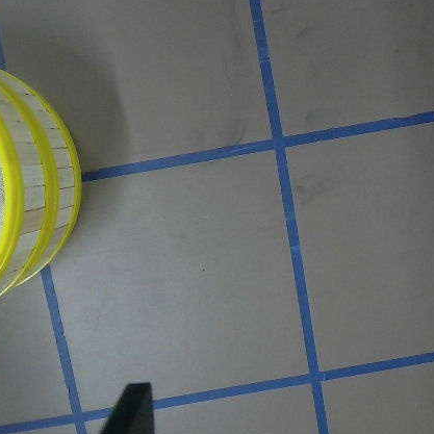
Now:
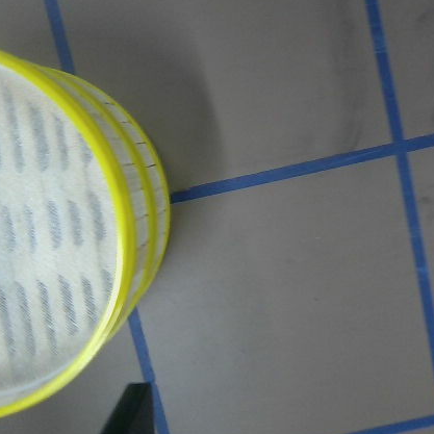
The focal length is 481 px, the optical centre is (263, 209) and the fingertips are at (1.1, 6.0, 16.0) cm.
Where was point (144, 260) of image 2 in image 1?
[39, 223]
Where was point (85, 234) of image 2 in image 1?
out of view
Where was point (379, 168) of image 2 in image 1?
[260, 159]
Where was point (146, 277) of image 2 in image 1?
[44, 238]
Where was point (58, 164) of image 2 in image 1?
out of view
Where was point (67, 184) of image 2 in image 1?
out of view
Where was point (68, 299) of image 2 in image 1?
out of view
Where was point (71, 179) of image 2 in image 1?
out of view
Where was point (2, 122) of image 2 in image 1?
out of view
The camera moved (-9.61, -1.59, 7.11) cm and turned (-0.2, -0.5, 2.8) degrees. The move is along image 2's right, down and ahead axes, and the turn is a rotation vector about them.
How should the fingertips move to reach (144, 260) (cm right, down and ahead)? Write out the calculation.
In image 1: (39, 223)
Lens distortion: small
Corrected for the turn = (39, 223) rotated by (0.2, 0.5, -2.8) degrees = (45, 232)
Parallax in x = 45 − 144 = -99 px
Pixels from centre = 45 − 263 = -218 px
Depth = (focal length × move right − pixels from centre × move ahead) / parallax = (481 × (-9.61) − (-218) × 7.11) / (-99) = (-4622.41 − (-1549.98)) / (-99) = -3072.43 / (-99) = 31.0 cm
Right of the camera = (x − centre x) × depth / focal length = (144 − 263) × 31.0 / 481 = -7.7 cm
Down from the camera = (y − centre y) × depth / focal length = (260 − 209) × 31.0 / 481 = 3.3 cm
Offset = (right, down, depth) − fingertips = (-7.7, 3.3, 31.0) − (1.1, 6.0, 16.0) = (-8.8, -2.7, 15.0) cm
Would closing now pinch that exact spot? no
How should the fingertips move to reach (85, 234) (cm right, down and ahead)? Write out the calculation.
In image 1: out of view, so can't triangulate
Depth ≈ 30.1 cm
Right of the camera = (x − centre x) × depth / focal length = (85 − 263) × 30.1 / 481 = -11.1 cm
Down from the camera = (y − centre y) × depth / focal length = (234 − 209) × 30.1 / 481 = 1.6 cm
Offset = (right, down, depth) − fingertips = (-11.1, 1.6, 30.1) − (1.1, 6.0, 16.0) = (-12.2, -4.4, 14.1) cm
Would closing now pinch that exact spot? no
